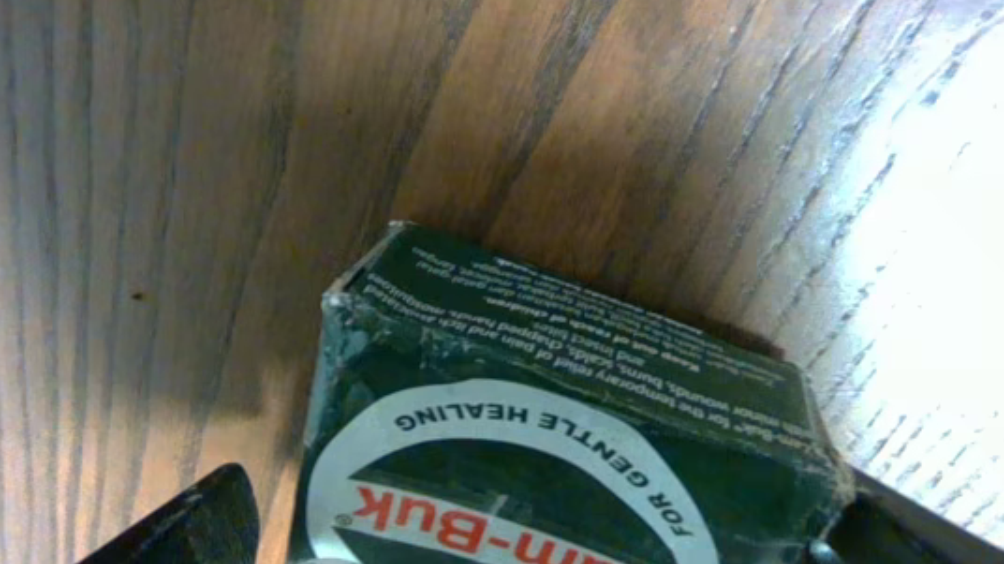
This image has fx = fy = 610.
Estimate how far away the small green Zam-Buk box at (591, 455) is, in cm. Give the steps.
True span ≈ 6.7 cm
Edges: (310, 413), (851, 494)
Span in the image = √((851 - 310)² + (494 - 413)²) = 547 px
Distance from the camera = focal length · true span / span in the image = 610 · 6.7 / 547 = 7.5 cm
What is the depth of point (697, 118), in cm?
7.9
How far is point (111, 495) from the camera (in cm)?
13.7
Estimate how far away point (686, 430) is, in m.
0.070
